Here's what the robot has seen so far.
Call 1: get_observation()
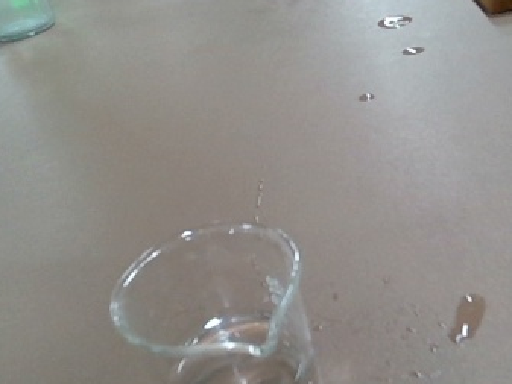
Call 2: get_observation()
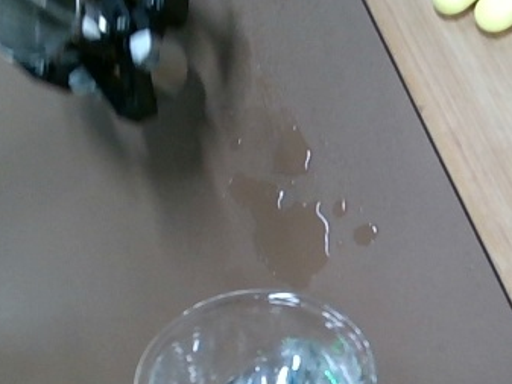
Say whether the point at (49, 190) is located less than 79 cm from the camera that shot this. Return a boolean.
True
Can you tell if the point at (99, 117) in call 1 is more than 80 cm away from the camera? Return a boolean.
False
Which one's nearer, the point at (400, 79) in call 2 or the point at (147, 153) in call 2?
The point at (400, 79) in call 2.
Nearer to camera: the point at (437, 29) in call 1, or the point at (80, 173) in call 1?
The point at (80, 173) in call 1.
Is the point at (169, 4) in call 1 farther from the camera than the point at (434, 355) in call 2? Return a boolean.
True
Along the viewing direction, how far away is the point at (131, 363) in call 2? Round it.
37 cm.
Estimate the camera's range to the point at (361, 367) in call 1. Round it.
18 cm.
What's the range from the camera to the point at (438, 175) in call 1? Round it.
27 cm.
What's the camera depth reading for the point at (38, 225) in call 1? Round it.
31 cm.
